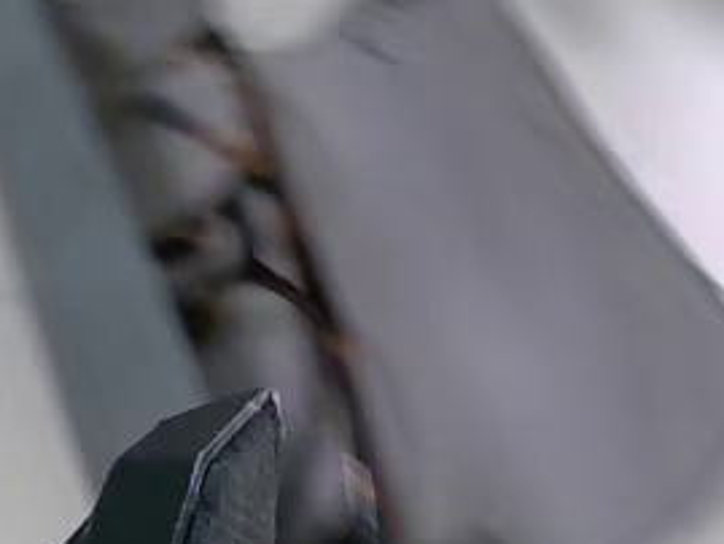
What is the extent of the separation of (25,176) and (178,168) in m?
0.031

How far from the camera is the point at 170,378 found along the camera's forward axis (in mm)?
168

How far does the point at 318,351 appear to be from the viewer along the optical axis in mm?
206

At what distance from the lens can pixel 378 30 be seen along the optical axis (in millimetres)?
268

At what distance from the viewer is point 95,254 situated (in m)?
0.187

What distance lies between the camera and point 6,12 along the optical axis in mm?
221

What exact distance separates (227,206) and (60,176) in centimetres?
3.5

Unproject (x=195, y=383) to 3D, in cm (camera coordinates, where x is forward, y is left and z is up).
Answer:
(16.5, 2.6, -1.7)

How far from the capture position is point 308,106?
25.2 centimetres

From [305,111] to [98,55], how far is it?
0.161 ft

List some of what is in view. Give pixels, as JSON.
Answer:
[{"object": "case", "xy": [453, 259]}]

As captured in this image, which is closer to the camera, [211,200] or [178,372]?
[178,372]

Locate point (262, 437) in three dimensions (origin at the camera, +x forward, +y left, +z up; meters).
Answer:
(0.094, 0.009, -0.015)

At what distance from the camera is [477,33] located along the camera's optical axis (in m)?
0.241

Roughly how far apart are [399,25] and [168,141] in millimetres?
68

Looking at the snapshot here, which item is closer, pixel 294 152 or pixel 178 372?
pixel 178 372

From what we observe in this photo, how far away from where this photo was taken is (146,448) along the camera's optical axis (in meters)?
0.079
